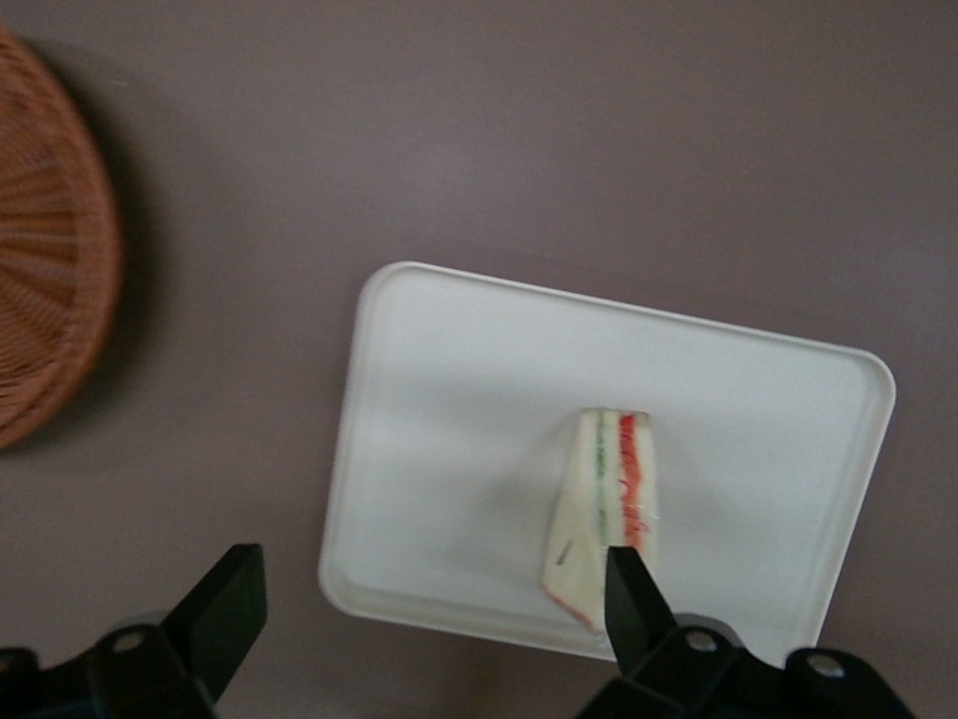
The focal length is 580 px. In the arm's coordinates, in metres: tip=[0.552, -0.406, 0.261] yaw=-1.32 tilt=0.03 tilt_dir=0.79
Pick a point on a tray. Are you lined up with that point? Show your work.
Tray: at (451, 388)
Going straight down, the gripper lands at: (469, 390)
Offset right in the image ~ -0.013 m
Offset up in the image ~ 0.001 m
Image right, in the arm's axes = (cos(yaw), sin(yaw)) = (cos(-1.32), sin(-1.32)) = (0.248, -0.969)
Image up, in the arm's axes = (-sin(yaw), cos(yaw)) = (0.969, 0.248)
Move = offset right * image right + offset up * image up = -0.013 * (0.248, -0.969) + 0.001 * (0.969, 0.248) = (-0.002, 0.013) m
New position = tip + move = (0.552, -0.406) + (-0.002, 0.013) = (0.550, -0.393) m
Length of the move = sqrt((-0.002)**2 + 0.013**2) = 0.013 m
Lined up (within 0.02 m)? 0.013 < 0.02, so yes
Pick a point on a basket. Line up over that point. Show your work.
Basket: at (45, 255)
Going straight down, the gripper lands at: (469, 390)
Offset right in the image ~ -0.282 m
Offset up in the image ~ 0.097 m
Image right, in the arm's axes = (cos(yaw), sin(yaw)) = (cos(-1.32), sin(-1.32)) = (0.248, -0.969)
Image up, in the arm's axes = (-sin(yaw), cos(yaw)) = (0.969, 0.248)
Move = offset right * image right + offset up * image up = -0.282 * (0.248, -0.969) + 0.097 * (0.969, 0.248) = (0.024, 0.297) m
New position = tip + move = (0.552, -0.406) + (0.024, 0.297) = (0.576, -0.109) m
Length of the move = sqrt(0.024**2 + 0.297**2) = 0.298 m
Already lined up (within 0.02 m)? 0.298 >= 0.02, so no
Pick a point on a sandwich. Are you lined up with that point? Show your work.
Sandwich: at (605, 504)
Going straight down, the gripper lands at: (469, 390)
Offset right in the image ~ 0.089 m
Offset up in the image ~ -0.067 m
Image right, in the arm's axes = (cos(yaw), sin(yaw)) = (cos(-1.32), sin(-1.32)) = (0.248, -0.969)
Image up, in the arm's axes = (-sin(yaw), cos(yaw)) = (0.969, 0.248)
Move = offset right * image right + offset up * image up = 0.089 * (0.248, -0.969) + (-0.067) * (0.969, 0.248) = (-0.043, -0.103) m
New position = tip + move = (0.552, -0.406) + (-0.043, -0.103) = (0.509, -0.509) m
Length of the move = sqrt((-0.043)**2 + (-0.103)**2) = 0.112 m
Lined up (within 0.02 m)? 0.112 >= 0.02, so no
